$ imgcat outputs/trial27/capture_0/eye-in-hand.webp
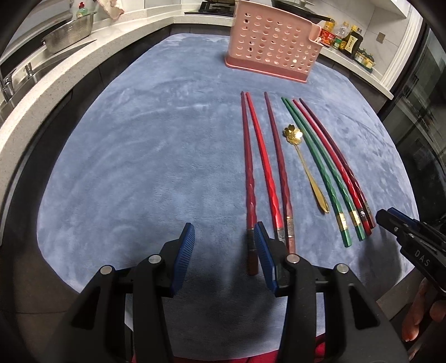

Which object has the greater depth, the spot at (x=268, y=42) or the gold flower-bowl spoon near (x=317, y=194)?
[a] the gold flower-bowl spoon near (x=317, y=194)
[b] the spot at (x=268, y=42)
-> b
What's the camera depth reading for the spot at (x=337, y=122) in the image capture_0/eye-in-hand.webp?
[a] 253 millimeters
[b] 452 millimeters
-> a
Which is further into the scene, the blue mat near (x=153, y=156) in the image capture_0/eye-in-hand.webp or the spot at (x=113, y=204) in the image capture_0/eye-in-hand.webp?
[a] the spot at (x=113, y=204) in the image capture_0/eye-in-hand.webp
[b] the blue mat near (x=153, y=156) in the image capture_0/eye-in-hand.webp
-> b
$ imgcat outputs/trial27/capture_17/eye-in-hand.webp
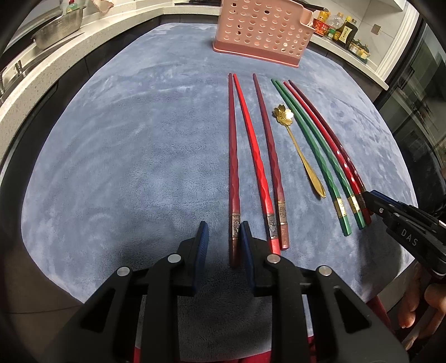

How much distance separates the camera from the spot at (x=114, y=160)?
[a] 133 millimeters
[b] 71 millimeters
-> a
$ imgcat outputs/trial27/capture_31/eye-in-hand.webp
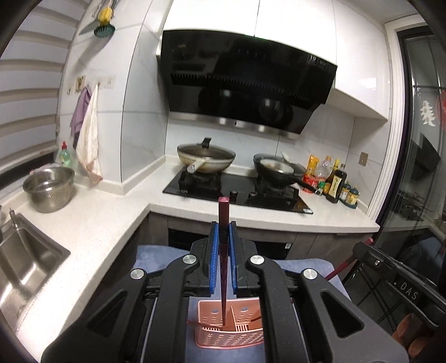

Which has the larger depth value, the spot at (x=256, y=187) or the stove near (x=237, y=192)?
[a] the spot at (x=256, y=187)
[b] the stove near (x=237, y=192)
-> a
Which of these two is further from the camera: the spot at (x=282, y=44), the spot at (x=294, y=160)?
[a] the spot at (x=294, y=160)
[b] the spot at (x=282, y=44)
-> a
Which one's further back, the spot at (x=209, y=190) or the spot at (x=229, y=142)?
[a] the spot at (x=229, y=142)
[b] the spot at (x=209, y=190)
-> a
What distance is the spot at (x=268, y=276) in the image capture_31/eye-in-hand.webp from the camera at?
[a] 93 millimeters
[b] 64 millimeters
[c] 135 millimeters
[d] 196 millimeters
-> b
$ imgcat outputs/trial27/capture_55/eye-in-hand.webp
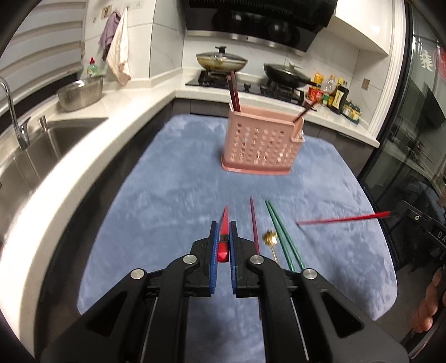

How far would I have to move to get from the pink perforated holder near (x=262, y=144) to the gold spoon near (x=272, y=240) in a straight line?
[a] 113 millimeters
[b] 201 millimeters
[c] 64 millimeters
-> b
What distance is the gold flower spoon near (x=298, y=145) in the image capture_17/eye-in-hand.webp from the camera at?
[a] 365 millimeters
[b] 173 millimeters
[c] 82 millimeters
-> b
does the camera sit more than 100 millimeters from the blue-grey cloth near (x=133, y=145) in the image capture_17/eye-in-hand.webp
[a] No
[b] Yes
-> b
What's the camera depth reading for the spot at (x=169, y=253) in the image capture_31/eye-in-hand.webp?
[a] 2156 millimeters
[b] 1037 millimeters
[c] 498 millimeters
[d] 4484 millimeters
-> c
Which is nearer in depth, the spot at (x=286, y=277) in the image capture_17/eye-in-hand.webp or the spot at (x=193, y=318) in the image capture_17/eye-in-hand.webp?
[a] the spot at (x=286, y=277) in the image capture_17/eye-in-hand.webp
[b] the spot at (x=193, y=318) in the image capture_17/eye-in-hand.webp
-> a
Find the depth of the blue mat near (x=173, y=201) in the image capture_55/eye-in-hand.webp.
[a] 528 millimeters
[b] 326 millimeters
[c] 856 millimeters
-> b
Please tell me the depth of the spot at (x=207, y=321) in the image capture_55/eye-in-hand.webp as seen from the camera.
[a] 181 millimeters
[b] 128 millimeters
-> a
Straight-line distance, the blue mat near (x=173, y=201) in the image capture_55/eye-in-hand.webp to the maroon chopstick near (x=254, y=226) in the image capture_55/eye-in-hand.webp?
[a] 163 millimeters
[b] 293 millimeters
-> a
